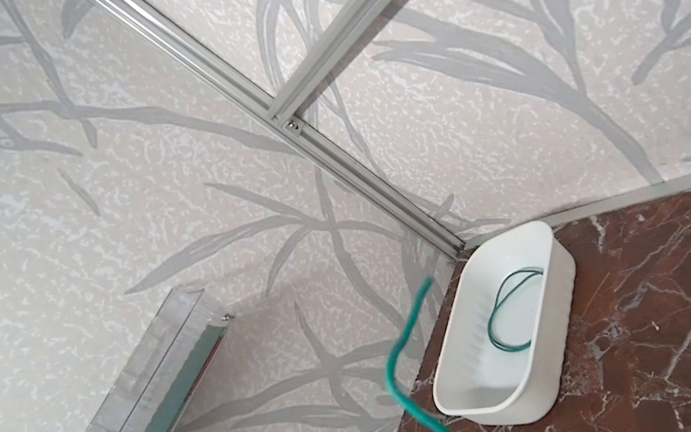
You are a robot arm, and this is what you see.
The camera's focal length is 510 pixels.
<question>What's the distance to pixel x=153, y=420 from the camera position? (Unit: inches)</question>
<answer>24.8 inches</answer>
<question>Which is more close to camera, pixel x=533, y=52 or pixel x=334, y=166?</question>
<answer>Pixel x=533, y=52</answer>
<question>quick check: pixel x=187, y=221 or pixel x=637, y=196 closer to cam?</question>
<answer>Pixel x=637, y=196</answer>
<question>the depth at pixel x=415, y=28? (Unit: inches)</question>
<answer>23.9 inches</answer>
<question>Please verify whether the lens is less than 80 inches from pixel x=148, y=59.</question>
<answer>Yes</answer>
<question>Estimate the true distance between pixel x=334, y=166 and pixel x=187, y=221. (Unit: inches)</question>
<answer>10.1 inches</answer>
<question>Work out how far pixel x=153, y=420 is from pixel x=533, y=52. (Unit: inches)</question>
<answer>23.9 inches</answer>
